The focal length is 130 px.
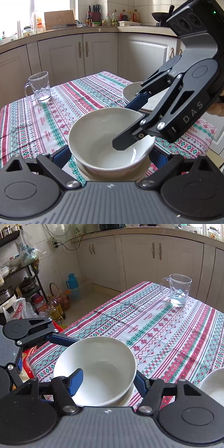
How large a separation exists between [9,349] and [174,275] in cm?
48.4

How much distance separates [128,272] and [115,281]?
23.8 cm

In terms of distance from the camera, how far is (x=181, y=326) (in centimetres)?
32.9

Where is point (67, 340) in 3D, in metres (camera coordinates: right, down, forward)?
(-0.064, 0.006, 0.178)

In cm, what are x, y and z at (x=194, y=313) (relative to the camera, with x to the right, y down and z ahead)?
(27.1, -7.6, 35.5)

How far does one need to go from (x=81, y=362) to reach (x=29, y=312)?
1150 mm

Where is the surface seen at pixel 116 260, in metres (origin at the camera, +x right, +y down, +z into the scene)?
(0.052, -0.780, 1.164)

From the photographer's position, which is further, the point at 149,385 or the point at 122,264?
the point at 122,264

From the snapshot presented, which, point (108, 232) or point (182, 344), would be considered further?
point (108, 232)

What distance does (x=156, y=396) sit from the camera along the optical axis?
0.225 ft

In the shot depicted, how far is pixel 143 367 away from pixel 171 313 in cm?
21.9

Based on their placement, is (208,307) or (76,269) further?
(76,269)

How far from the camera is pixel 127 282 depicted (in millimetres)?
1262

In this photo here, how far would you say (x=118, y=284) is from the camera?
138.8cm

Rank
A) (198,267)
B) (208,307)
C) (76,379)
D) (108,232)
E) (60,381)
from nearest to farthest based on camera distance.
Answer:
1. (60,381)
2. (76,379)
3. (208,307)
4. (198,267)
5. (108,232)

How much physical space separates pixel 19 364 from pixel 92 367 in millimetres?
98

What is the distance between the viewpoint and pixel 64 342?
0.182 meters

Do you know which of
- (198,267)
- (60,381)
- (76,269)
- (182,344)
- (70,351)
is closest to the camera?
(60,381)

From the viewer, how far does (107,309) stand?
1.402ft

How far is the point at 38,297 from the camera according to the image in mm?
1281

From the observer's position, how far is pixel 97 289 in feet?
5.536

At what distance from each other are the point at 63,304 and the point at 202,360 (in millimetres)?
1469

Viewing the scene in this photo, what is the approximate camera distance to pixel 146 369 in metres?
0.255
